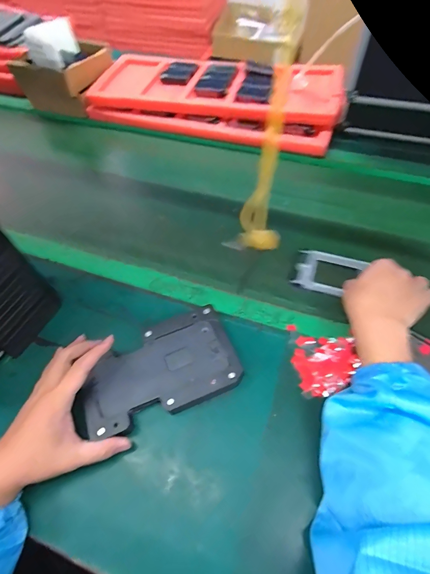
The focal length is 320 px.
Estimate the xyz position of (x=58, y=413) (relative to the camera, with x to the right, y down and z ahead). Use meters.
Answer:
(-0.168, 0.136, 0.345)

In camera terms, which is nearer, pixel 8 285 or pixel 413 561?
pixel 413 561

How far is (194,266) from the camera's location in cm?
53.0

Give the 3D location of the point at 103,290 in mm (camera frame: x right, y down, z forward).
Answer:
(-175, 6, 505)

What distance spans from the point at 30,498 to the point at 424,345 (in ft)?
1.60

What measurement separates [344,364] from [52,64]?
83.5cm

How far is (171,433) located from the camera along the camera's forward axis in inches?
15.16

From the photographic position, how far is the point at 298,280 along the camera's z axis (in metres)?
0.49

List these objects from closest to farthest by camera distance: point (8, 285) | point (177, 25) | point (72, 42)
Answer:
point (8, 285) < point (72, 42) < point (177, 25)

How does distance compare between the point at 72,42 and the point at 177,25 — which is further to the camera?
the point at 177,25

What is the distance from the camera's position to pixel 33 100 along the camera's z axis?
0.84 metres

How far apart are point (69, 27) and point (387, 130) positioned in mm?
814

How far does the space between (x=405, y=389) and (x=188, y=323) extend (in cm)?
25.6

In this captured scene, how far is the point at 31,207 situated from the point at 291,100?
0.60 meters

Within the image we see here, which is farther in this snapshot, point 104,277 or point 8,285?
point 104,277

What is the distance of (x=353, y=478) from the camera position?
293 mm

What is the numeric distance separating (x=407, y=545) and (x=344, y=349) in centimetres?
20.1

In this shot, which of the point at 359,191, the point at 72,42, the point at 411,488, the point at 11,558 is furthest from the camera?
the point at 72,42

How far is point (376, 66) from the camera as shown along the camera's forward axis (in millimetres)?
614

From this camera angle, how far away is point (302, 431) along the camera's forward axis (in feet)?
1.19

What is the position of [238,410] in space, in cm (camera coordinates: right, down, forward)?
(2.8, 15.0, 38.9)

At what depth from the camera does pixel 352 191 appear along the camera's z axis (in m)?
0.63

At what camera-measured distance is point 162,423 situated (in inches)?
15.38
